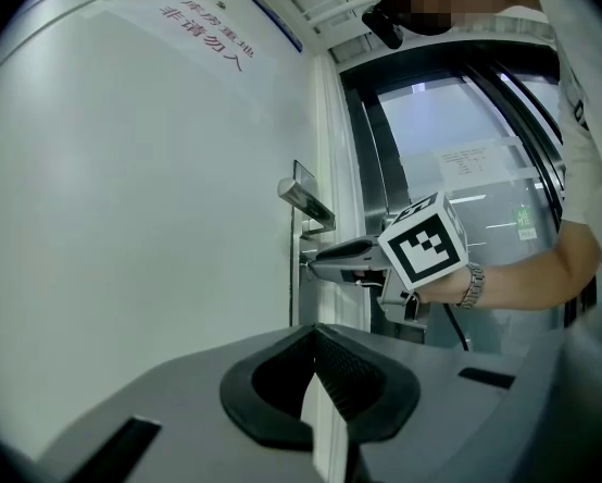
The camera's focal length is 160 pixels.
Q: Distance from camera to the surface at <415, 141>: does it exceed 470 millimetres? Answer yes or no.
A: Yes.
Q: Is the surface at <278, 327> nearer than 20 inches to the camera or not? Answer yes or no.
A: Yes.
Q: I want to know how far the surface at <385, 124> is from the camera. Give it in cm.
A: Roughly 74.2 centimetres from the viewpoint.
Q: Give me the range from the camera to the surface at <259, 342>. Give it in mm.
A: About 79 millimetres.
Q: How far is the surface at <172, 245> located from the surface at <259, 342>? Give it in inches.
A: roughly 4.4 inches
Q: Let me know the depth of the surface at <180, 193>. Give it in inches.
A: The surface at <180, 193> sits about 5.2 inches away.
